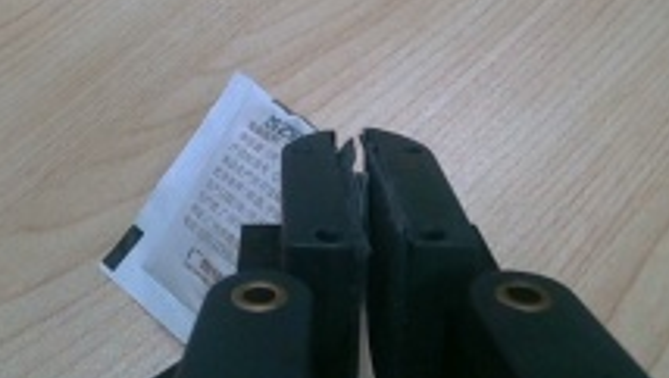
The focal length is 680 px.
### How far away from the viewer does the surface at (608, 210) sit?
A. 15.0 cm B. 7.8 cm C. 28.6 cm
A

### So which is further, the surface at (267, 276) or the surface at (664, 92)?
A. the surface at (267, 276) B. the surface at (664, 92)
B

### Depth of the surface at (192, 42) from the viewer?
A. 22.8 cm B. 16.1 cm
B

### Give me the range from the camera to the surface at (257, 182).
A. 39.0 cm B. 22.9 cm C. 13.5 cm
C

